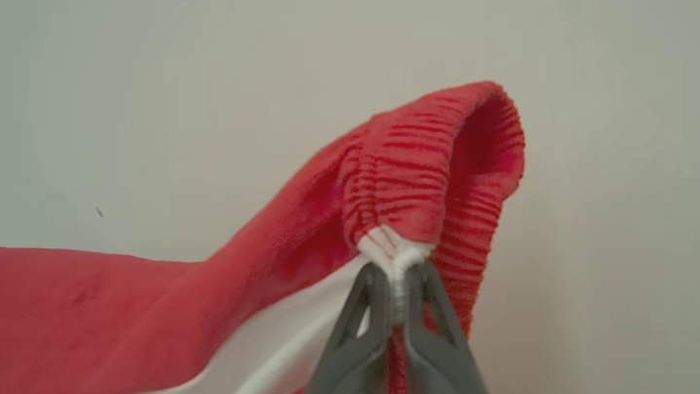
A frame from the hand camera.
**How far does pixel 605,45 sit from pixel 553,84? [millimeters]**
Roughly 26 millimeters

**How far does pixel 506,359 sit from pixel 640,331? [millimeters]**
Roughly 76 millimeters

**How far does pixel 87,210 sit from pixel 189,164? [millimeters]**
Roughly 115 millimeters

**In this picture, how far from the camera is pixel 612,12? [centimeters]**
Roughly 20.0 centimeters

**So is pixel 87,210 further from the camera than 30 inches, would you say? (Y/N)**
N

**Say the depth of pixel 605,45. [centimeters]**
Roughly 20.4 centimeters

